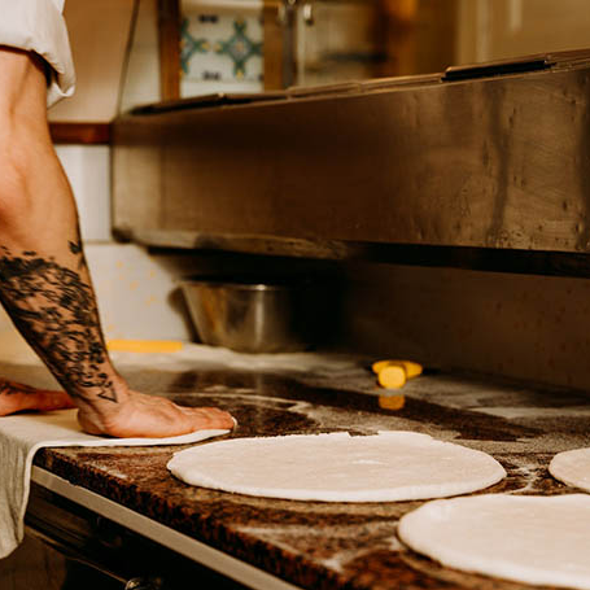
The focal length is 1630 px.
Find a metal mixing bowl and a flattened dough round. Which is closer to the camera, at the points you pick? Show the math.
Metal mixing bowl: pixel (253, 313), depth ≈ 220.7 cm
Flattened dough round: pixel (337, 467), depth ≈ 146.9 cm
Compare the depths: 146.9 < 220.7
Answer: flattened dough round
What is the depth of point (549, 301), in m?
1.966
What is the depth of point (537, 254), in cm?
166.8
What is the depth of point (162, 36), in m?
2.400
